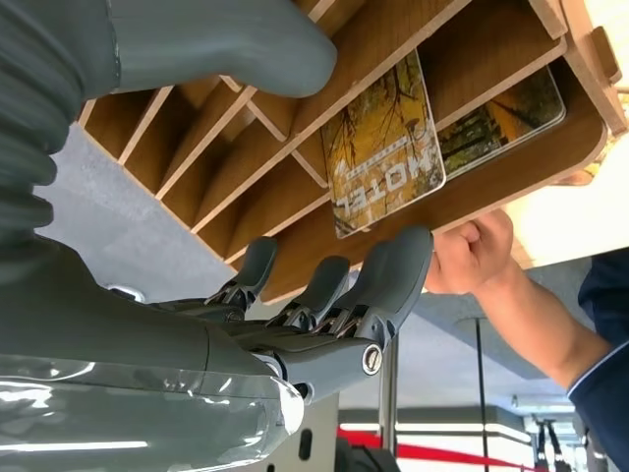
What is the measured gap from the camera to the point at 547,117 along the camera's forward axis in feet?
0.452

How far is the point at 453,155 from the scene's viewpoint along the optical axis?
16.2 centimetres

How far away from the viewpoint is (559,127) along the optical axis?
136 millimetres

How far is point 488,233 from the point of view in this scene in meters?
0.339

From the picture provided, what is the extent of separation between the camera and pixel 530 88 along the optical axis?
5.58 inches

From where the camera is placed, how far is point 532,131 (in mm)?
141

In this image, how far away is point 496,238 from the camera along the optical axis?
0.341 metres

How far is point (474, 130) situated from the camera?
0.156 m

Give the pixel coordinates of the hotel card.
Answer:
(383,147)
